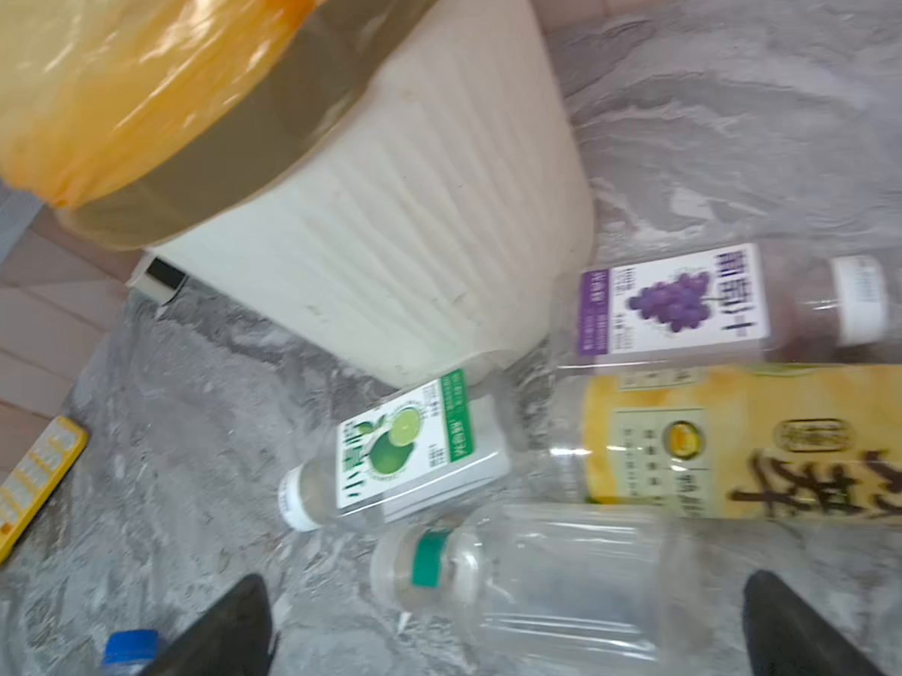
> Plotting raw top-origin pixel (x, y) centers on a standard y-up chart, which point sits nearer the chart's bottom, the green bottle at [404, 448] or the purple bottle at [677, 299]?
the purple bottle
> If a reach ended at the purple bottle at [677, 299] instead of the green bottle at [404, 448], which way must the arm go to fix it, left or right?
left
> Of the purple bottle at [677, 299] and the green bottle at [404, 448], how many sit further right in the photo than the green bottle at [404, 448]: one or none?
one
> Reading the image line by line, starting at the top like a page of text, which of the yellow bottle at [796, 448] or the purple bottle at [677, 299] comes later?
the yellow bottle
> With depth measured from the camera, does `depth(the green bottle at [404, 448]) > depth(the yellow bottle at [796, 448])` hold?
yes
